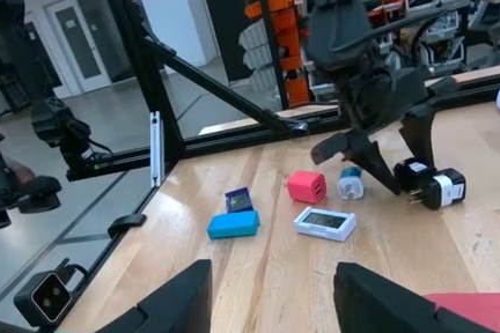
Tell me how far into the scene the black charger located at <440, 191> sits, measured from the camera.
39.0 centimeters.
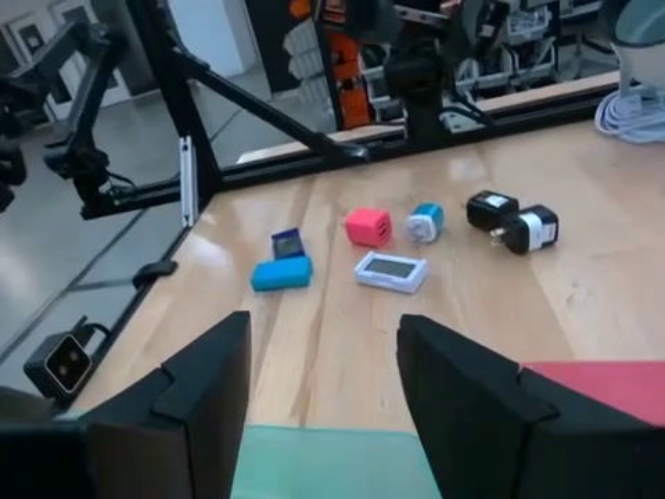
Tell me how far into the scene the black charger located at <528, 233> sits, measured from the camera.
39.3 centimeters.
